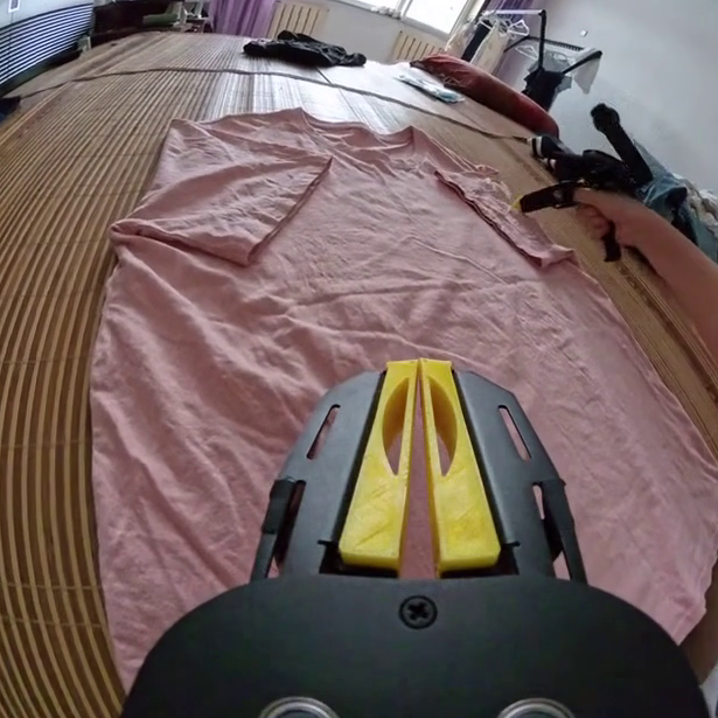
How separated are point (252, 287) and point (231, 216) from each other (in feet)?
0.61

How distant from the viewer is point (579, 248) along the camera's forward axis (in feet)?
3.43

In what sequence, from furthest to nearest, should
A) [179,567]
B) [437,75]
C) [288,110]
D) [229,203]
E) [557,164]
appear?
[437,75]
[557,164]
[288,110]
[229,203]
[179,567]

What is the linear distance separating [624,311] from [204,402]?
1.25 meters

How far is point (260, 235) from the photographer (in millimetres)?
592

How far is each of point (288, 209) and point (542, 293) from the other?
0.67 meters

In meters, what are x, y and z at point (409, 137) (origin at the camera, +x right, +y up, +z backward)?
(0.168, 0.886, -1.136)

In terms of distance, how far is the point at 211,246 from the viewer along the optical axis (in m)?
0.54

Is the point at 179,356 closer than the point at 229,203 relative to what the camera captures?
Yes

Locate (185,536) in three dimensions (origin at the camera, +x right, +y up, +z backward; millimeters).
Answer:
(-194, -186, -302)

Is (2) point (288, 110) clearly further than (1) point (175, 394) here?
Yes

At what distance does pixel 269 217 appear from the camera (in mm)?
633

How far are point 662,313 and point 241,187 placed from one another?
1594 millimetres

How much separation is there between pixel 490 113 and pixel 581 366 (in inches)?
95.42

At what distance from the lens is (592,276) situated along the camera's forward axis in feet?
3.13

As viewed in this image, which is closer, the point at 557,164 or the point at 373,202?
the point at 373,202

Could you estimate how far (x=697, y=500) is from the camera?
1.705 feet

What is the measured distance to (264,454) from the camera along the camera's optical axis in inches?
15.44

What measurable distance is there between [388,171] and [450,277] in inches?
18.55

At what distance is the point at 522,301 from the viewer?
28.87 inches

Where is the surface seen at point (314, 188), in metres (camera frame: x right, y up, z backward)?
(-0.120, 0.416, -0.755)

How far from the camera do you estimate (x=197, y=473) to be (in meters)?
0.35

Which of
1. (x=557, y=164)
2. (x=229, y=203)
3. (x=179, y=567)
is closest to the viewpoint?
(x=179, y=567)
